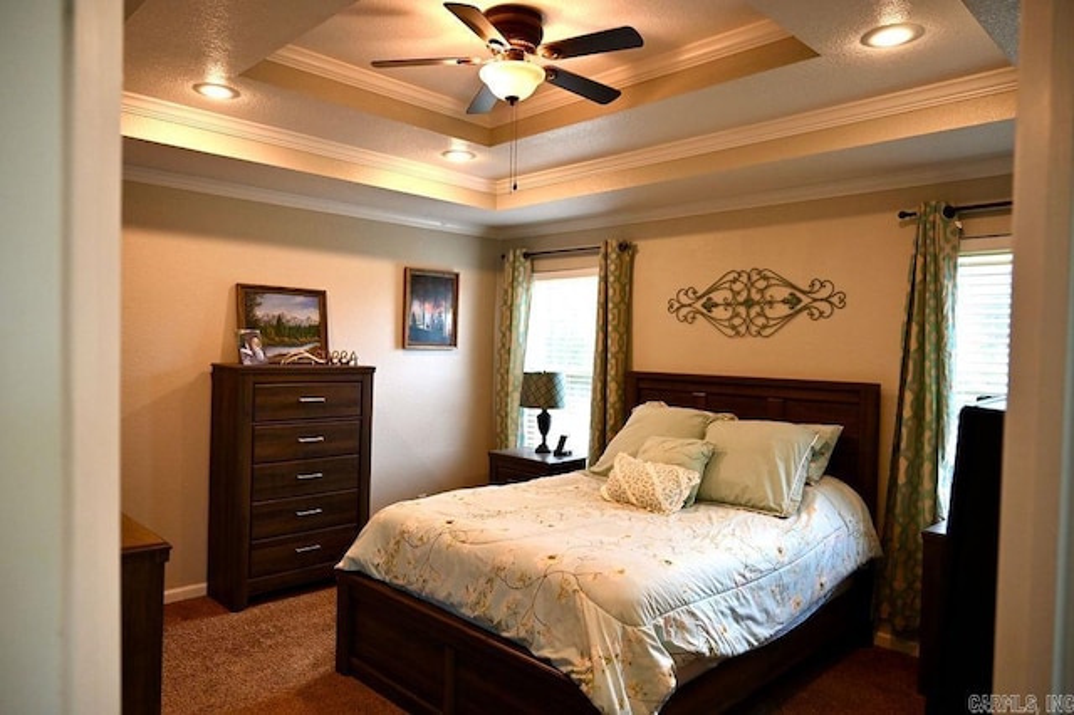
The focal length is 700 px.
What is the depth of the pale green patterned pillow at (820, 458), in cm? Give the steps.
Edge pixels: (813, 423), (813, 484)
Real size: about 30.4 cm
Size in the image = 484 - 423 = 61 px
Depth = focal length * real size / size in the image = 700 * 30.4 / 61 = 348.9 cm
